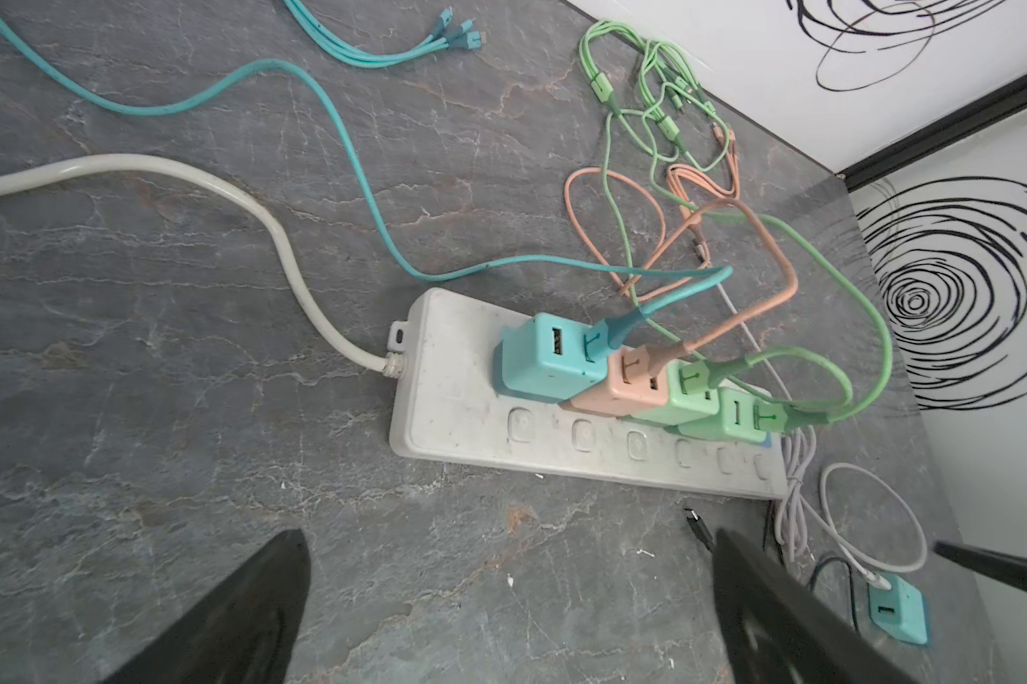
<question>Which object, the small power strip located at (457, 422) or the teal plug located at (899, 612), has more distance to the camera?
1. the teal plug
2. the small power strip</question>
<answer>1</answer>
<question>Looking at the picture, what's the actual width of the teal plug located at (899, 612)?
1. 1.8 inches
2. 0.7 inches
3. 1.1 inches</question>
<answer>1</answer>
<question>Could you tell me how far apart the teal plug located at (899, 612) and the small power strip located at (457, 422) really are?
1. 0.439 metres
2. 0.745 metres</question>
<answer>1</answer>
